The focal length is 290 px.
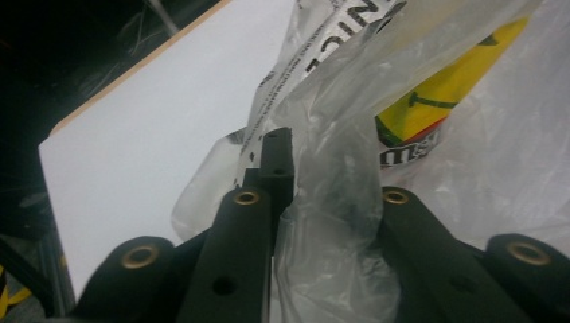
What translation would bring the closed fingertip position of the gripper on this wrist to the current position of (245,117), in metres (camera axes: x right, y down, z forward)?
(-0.046, -0.042, 0.154)

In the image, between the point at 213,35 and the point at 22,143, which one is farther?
the point at 22,143

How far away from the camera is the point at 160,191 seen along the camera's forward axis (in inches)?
9.86

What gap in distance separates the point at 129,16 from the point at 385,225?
209.5 cm

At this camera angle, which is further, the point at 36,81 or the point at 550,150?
the point at 36,81

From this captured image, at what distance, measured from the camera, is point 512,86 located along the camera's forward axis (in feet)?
0.675

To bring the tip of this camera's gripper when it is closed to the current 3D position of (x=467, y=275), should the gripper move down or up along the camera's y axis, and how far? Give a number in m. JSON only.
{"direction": "down", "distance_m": 0.018}

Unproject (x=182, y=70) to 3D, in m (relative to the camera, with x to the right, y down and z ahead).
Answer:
(-0.116, -0.103, 0.329)

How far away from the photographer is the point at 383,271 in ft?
0.224

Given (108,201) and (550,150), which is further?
(108,201)

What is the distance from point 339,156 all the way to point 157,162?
0.742 feet

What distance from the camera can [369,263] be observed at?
7.2 centimetres

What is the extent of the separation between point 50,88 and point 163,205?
1.635m

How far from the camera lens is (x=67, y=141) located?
322 millimetres

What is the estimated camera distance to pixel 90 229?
0.252 meters

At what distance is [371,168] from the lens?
0.080 meters

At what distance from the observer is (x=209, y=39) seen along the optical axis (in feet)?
1.127

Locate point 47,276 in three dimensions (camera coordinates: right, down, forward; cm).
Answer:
(-84.2, 40.7, 102.6)

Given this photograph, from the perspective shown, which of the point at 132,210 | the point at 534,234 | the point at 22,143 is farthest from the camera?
the point at 22,143

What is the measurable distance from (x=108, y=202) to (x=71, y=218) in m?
0.039

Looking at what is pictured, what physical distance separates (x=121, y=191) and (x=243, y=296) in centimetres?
25.6

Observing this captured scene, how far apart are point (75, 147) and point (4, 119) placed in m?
1.233

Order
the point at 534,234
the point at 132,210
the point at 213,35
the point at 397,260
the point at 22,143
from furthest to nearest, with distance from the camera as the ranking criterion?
the point at 22,143 > the point at 213,35 > the point at 132,210 > the point at 534,234 > the point at 397,260

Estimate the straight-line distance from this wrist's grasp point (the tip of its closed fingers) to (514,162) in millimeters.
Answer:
149

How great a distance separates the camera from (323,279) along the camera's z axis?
0.078m

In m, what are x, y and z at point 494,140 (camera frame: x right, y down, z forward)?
(0.137, -0.014, 0.189)

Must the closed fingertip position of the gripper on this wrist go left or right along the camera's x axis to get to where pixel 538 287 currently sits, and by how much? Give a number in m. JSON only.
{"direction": "right", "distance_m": 0.035}
